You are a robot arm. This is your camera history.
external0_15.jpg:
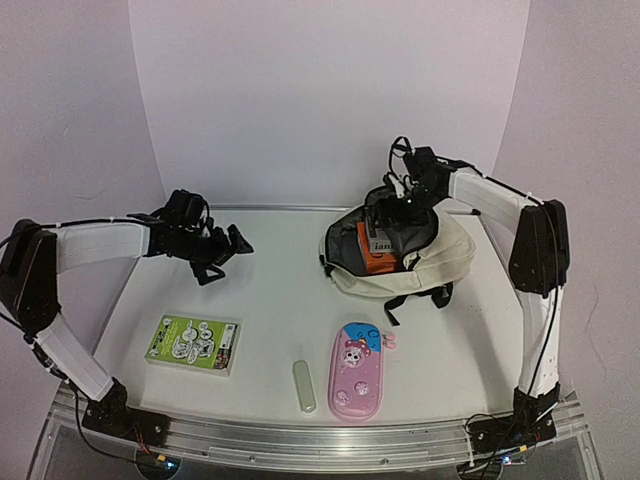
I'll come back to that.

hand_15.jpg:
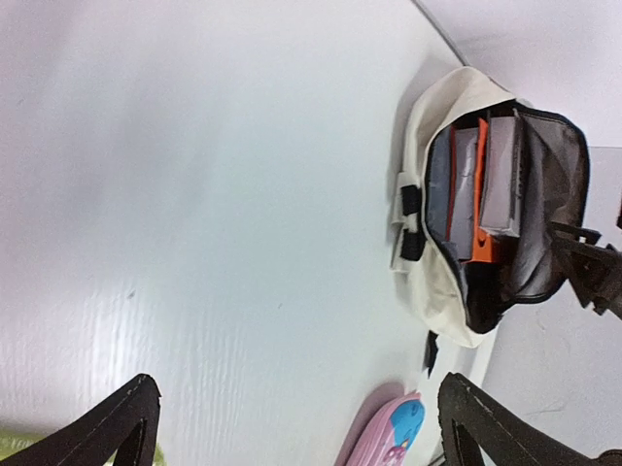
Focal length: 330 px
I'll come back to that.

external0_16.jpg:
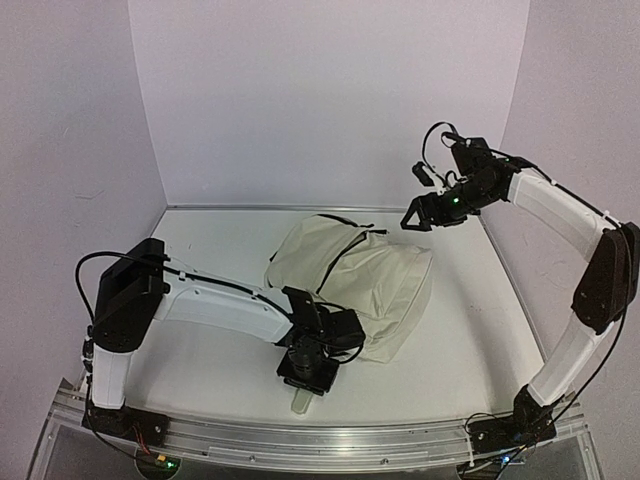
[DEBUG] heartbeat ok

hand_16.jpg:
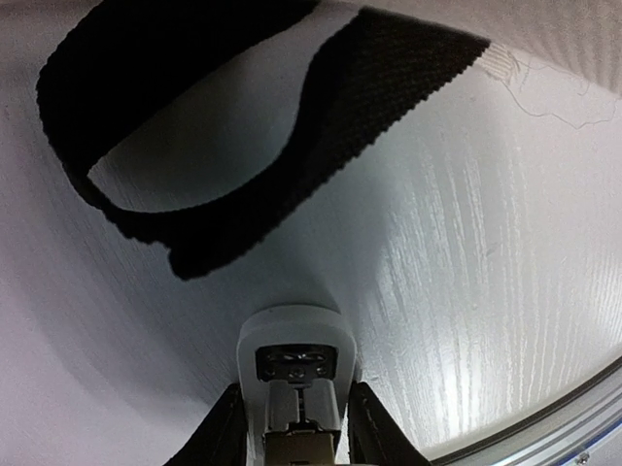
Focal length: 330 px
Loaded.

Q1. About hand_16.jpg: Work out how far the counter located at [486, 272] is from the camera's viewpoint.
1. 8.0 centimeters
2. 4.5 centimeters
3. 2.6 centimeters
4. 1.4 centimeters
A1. 1. 8.0 centimeters

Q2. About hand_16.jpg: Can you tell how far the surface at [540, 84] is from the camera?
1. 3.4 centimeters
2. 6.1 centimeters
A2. 2. 6.1 centimeters

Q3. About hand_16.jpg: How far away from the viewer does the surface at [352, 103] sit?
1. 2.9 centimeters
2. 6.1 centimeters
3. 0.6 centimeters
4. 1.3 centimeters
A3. 2. 6.1 centimeters

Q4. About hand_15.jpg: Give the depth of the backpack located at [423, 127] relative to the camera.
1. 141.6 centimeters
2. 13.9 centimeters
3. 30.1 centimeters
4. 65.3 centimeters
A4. 3. 30.1 centimeters

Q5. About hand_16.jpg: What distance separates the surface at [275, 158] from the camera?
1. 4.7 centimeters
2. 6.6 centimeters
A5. 2. 6.6 centimeters

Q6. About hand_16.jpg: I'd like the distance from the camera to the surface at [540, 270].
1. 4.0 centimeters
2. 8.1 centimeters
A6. 2. 8.1 centimeters

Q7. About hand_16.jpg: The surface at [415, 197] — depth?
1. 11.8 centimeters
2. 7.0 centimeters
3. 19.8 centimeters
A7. 2. 7.0 centimeters

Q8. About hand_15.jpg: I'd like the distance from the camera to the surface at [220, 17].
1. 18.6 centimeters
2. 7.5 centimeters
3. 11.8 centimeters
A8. 1. 18.6 centimeters

